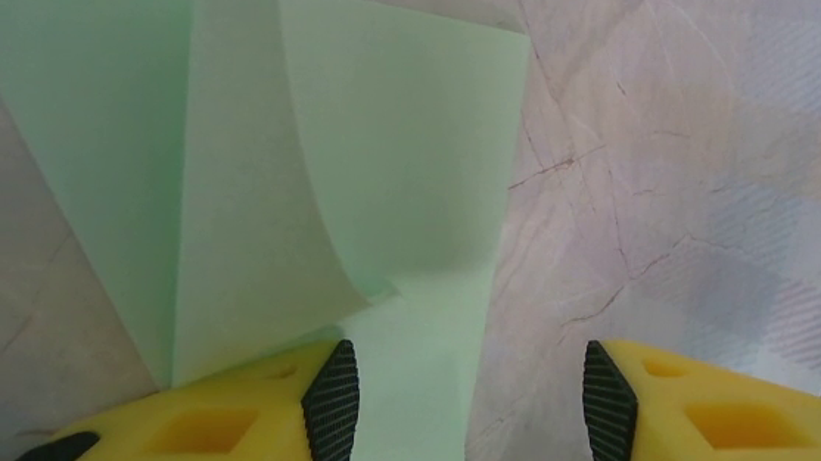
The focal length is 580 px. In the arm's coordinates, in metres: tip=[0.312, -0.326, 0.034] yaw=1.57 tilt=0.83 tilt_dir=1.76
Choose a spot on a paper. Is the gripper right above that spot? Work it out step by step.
Paper: pixel (369, 164)
Spot straight below the gripper: (402, 329)
Error right in the image ≈ -0.006 m
Error up in the image ≈ 0.033 m
Image right, in the arm's axes = (cos(yaw), sin(yaw)) = (cos(1.57), sin(1.57)) = (0.001, 1.000)
Image up, in the arm's axes = (-sin(yaw), cos(yaw)) = (-1.000, 0.001)
Move = error right × image right + error up × image up = -0.006 × (0.001, 1.000) + 0.033 × (-1.000, 0.001) = (-0.033, -0.006) m
New position = tip + move = (0.312, -0.326) + (-0.033, -0.006) = (0.279, -0.332) m
Length of the move = √((-0.033)² + (-0.006)²) = 0.034 m
Lined up (within 0.02 m)? 0.034 ≥ 0.02, so no
